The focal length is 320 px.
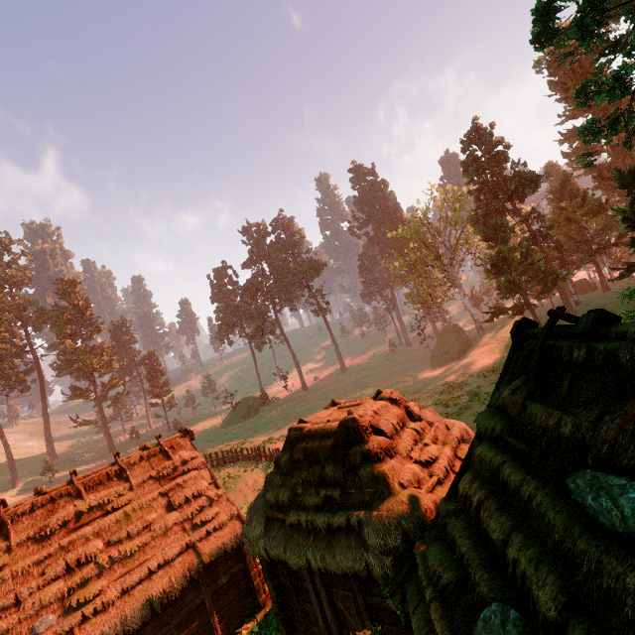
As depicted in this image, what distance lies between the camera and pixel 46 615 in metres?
10.2

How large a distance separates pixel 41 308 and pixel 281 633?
66.9 meters

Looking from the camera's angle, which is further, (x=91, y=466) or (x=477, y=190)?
(x=91, y=466)

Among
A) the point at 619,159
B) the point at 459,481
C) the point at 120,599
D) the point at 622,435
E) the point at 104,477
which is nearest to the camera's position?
the point at 622,435

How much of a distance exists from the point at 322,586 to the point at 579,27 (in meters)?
33.2

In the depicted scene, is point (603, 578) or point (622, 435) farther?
point (622, 435)

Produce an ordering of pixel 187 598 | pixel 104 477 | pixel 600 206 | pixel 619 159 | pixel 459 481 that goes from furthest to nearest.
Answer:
1. pixel 619 159
2. pixel 600 206
3. pixel 104 477
4. pixel 187 598
5. pixel 459 481

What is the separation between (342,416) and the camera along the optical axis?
1119 centimetres

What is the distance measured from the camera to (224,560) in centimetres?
1348

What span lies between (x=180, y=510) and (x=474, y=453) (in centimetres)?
1333

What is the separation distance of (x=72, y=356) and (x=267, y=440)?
4457 cm

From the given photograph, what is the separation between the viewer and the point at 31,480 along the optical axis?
4812 cm

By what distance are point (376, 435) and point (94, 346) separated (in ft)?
216

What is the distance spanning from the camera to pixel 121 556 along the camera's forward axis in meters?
12.1

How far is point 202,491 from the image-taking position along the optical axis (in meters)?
14.9

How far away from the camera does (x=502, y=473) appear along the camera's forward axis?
5.27 metres

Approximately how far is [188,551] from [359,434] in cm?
924

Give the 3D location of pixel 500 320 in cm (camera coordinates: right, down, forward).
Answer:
(2872, 54, 4981)

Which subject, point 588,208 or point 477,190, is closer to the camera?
point 477,190

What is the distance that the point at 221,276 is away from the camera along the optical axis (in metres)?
66.1

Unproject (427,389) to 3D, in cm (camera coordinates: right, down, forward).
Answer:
(1249, 819, 3616)

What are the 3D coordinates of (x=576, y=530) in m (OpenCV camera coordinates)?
(2.95, 2.42, 3.62)

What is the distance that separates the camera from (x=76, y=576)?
11227 mm
